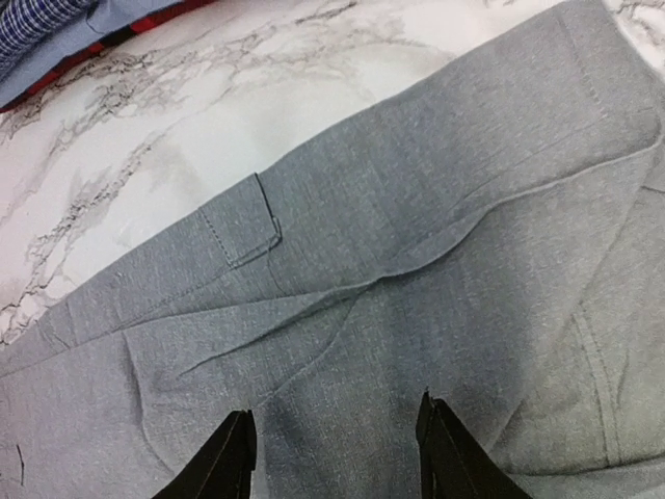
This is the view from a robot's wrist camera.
Q: Tell me how far into the scene the spot at (274, 178) sits, measured from the camera. Report lengths in inches.
A: ~5.4 inches
Q: Depth to the spot at (530, 474), please. Report lengths in inches.
A: ~3.7 inches
Q: What's the camera depth reading for the spot at (290, 149) (inches)?
A: ~5.4 inches
Q: Find the depth of the spot at (360, 152). Report lengths in inches.
A: ~5.1 inches
Q: Distance of the spot at (390, 126) relative to the spot at (274, 178) (inches)?
A: ~1.9 inches
Q: What distance is the spot at (356, 277) from the camera at (inches)?
A: ~4.8 inches
Q: Estimate the distance between the camera and the spot at (318, 137). Report lengths in inches.
A: ~5.4 inches
Q: Is the camera more than 3 inches away from the spot at (390, 126)?
A: yes
